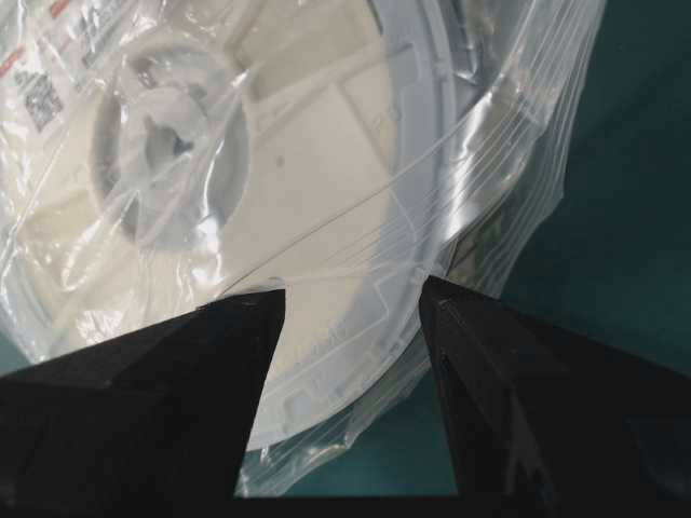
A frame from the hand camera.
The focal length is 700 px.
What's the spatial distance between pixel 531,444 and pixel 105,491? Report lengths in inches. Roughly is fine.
My estimate is 2 in.
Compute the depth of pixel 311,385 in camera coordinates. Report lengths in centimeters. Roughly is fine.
It's about 19 cm away.
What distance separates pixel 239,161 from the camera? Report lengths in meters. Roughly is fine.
About 0.20 m.
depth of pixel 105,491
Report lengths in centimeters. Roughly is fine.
Approximately 8 cm.
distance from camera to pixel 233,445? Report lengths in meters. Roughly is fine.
I'd say 0.13 m.
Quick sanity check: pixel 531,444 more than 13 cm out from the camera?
No
